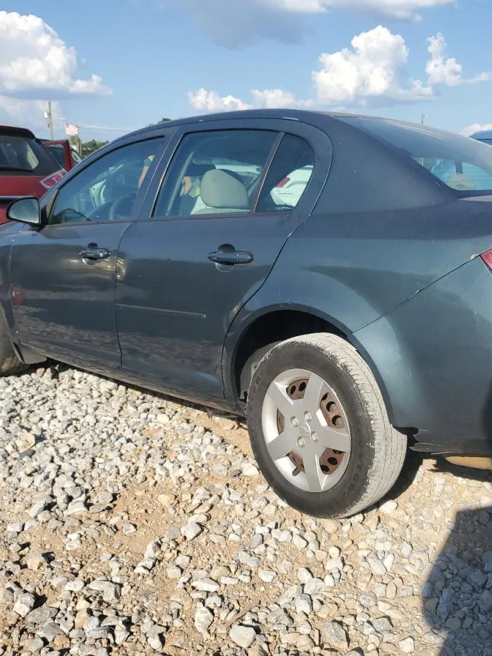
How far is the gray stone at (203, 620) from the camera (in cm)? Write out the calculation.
Endpoints: (201, 604), (201, 633)
Actual size: about 9.8 cm
Size in the image = 633 - 604 = 29 px
Focal length: about 700 px
Distance = focal length * actual size / size in the image = 700 * 9.8 / 29 = 236.6 cm
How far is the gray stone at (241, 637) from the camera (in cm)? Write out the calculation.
Endpoints: (229, 634), (256, 634)
Actual size: about 8.9 cm
Size in the image = 256 - 229 = 27 px
Distance = focal length * actual size / size in the image = 700 * 8.9 / 27 = 230.7 cm
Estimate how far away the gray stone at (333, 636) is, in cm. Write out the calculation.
Endpoints: (334, 621), (335, 647)
Actual size: about 8.2 cm
Size in the image = sqrt((335 - 334)^2 + (647 - 621)^2) = 26 px
Distance = focal length * actual size / size in the image = 700 * 8.2 / 26 = 220.8 cm
